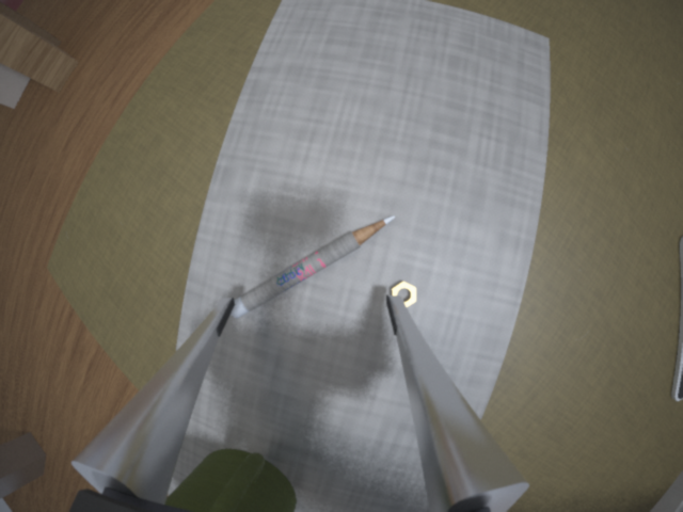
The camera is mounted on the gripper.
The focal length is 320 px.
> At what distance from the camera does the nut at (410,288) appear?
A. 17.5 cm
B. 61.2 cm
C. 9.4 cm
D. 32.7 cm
A.
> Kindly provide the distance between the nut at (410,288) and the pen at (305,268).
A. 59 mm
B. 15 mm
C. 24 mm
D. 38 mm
A.
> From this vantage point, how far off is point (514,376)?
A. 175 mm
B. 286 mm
A.
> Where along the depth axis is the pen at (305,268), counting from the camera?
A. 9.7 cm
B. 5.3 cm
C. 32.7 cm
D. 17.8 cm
D.
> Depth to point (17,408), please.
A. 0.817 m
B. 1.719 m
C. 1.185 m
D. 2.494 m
C.
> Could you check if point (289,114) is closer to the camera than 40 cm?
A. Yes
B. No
A.
